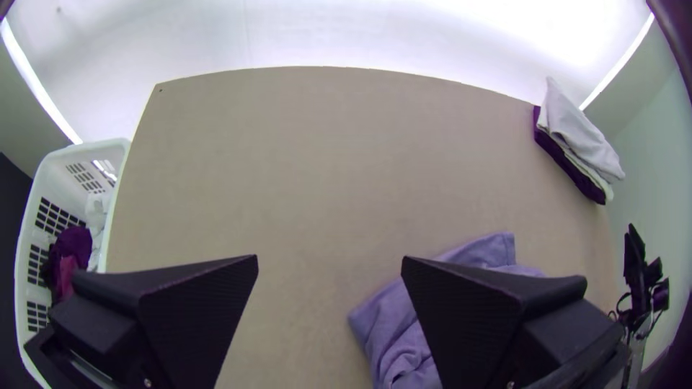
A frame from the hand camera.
For the shirt seen at column 404, row 338 versus the surface at column 365, row 221, the deeper object is the surface at column 365, row 221.
In the real scene, the surface at column 365, row 221 and the shirt seen at column 404, row 338 are separated by 15 centimetres, point to point.
The nearer to the camera, of the surface at column 131, row 101 and the surface at column 435, row 238, is the surface at column 435, row 238.
The surface at column 220, row 234 sits 29 centimetres from the camera.
distance from the surface at column 220, row 234 to the surface at column 131, row 101 is roughly 47 centimetres
Depth comparison of the surface at column 326, row 251 and the surface at column 409, row 104: the farther is the surface at column 409, row 104.
The image puts the surface at column 264, row 247 at a depth of 29 centimetres.
The direct distance between the surface at column 326, row 251 and the surface at column 435, row 238 works out to 15 centimetres.
